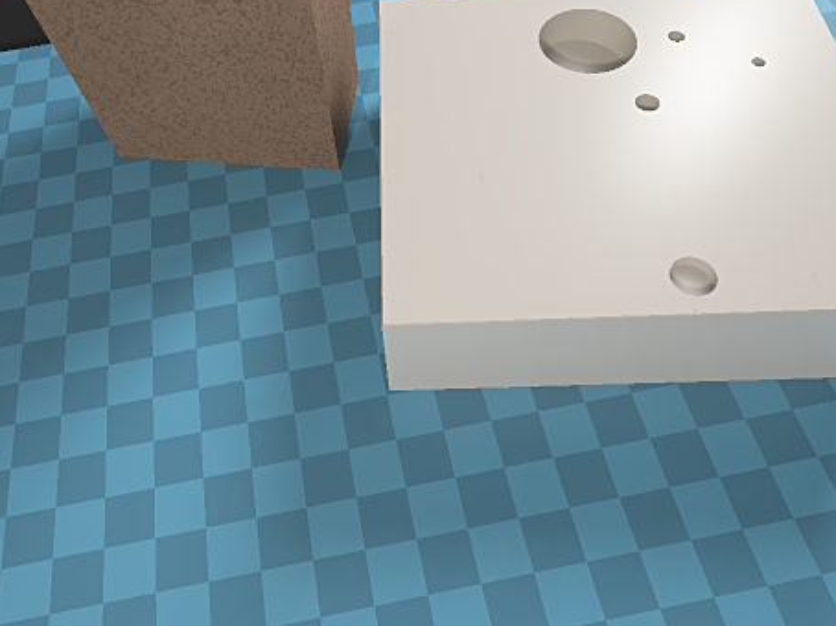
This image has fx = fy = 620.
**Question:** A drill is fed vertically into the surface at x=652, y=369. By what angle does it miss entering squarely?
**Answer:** 90°.

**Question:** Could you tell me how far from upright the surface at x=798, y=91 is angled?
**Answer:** 90°.

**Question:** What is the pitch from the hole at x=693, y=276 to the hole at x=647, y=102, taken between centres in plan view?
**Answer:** 8 centimeters.

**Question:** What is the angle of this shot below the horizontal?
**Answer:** 61°.

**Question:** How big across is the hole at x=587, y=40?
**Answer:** 4 centimeters.

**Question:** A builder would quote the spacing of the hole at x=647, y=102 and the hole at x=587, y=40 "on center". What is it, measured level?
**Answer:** 4 centimeters.

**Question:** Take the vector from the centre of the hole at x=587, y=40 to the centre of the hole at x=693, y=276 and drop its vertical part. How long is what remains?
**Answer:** 12 centimeters.

